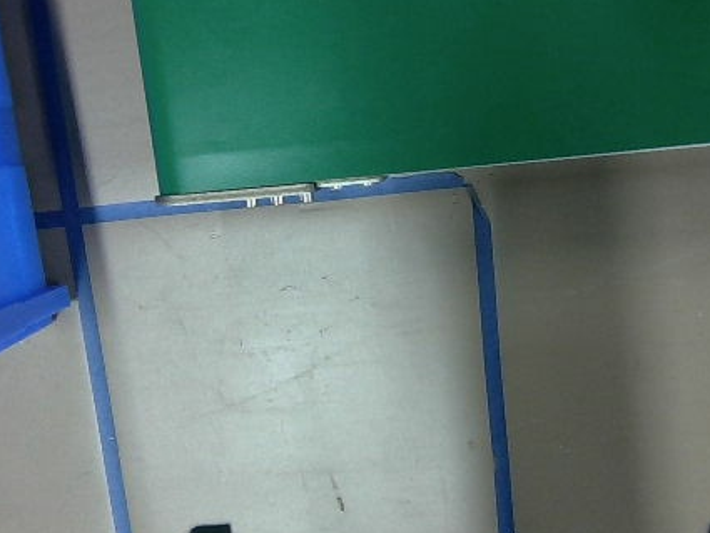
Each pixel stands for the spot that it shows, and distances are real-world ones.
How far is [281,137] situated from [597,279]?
20.2cm

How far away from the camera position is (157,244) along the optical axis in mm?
464

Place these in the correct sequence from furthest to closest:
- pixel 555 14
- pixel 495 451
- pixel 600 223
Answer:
pixel 495 451 → pixel 600 223 → pixel 555 14

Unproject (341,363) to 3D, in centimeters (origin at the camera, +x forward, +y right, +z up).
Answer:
(46.7, -0.8, -5.8)

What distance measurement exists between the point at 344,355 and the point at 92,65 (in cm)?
21.9

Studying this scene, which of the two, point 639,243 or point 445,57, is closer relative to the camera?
point 445,57

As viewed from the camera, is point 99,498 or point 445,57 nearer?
point 445,57

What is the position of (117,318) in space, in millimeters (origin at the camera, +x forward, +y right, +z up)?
(474, -140, -31)

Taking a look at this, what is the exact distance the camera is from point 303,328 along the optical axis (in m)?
0.466

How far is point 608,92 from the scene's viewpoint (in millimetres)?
362

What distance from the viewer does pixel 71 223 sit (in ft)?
1.530

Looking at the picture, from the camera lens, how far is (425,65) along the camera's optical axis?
36.8 cm

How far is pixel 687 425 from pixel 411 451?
168mm

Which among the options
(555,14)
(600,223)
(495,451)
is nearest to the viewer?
(555,14)

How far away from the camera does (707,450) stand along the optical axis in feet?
1.502

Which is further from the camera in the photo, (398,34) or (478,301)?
(478,301)

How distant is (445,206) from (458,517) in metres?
0.193

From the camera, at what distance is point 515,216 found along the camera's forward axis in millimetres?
444

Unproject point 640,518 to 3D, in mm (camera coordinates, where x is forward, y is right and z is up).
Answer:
(468, 177, -156)

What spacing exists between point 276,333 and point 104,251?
0.111m

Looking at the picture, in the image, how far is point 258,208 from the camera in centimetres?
45.6

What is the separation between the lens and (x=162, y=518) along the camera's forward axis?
1.620 ft

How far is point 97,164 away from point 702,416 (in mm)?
388
